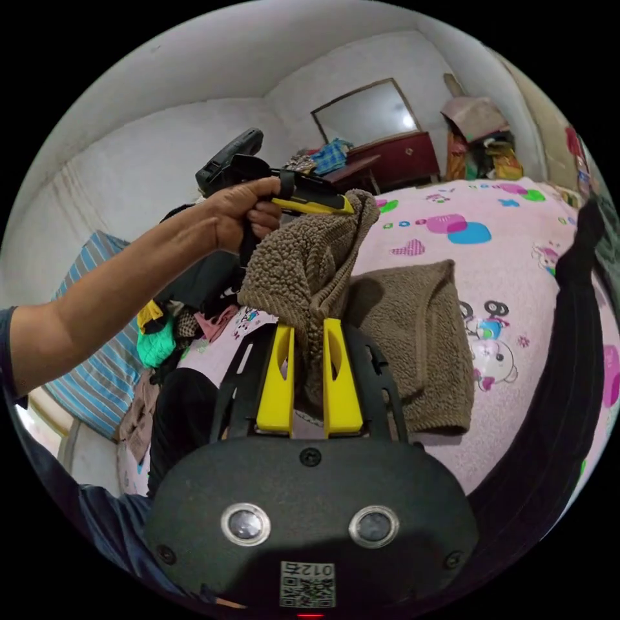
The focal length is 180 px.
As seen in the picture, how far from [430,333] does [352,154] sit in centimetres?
334.2

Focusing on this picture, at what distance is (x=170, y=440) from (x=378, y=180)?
3.520 metres

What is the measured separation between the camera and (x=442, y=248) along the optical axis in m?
0.377

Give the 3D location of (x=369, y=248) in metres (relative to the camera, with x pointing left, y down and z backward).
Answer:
(-0.187, -0.218, -0.542)

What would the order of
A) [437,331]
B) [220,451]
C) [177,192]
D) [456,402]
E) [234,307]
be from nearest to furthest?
[220,451], [456,402], [437,331], [234,307], [177,192]

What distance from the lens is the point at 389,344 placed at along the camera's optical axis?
0.283m

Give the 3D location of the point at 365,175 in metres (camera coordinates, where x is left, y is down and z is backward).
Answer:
(-0.624, -1.591, -1.634)

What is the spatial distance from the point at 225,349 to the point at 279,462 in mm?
658

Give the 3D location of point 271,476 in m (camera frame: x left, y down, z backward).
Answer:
(0.011, 0.045, -0.038)

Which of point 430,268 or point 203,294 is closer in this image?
point 430,268

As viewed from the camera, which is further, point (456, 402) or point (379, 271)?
point (379, 271)

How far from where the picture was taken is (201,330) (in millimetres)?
823

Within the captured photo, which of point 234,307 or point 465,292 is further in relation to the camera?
point 234,307

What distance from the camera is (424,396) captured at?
20.9cm

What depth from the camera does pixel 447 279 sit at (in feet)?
0.984

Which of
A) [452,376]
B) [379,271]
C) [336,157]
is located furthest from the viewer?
[336,157]

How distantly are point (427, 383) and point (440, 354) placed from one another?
51mm

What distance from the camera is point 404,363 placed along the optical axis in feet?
0.800

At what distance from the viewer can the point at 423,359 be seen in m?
0.227

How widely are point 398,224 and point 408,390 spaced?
0.564 meters

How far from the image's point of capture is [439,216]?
45.9 cm

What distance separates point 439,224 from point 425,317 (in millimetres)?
390

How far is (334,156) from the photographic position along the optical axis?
225.1 centimetres
